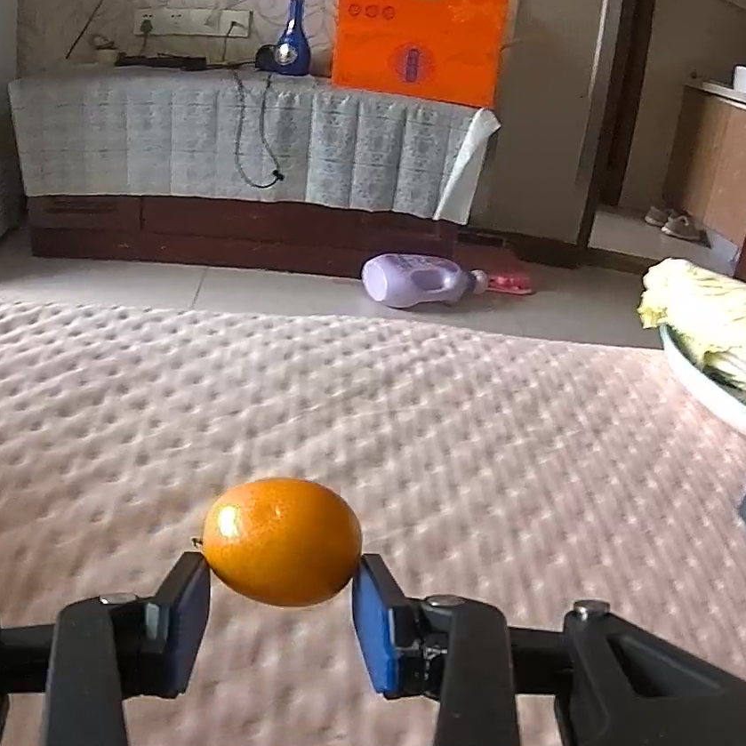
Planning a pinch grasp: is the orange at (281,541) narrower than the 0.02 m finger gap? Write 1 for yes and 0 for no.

0

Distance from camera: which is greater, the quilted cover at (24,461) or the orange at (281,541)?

The quilted cover

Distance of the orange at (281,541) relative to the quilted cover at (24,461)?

About 0.203 m

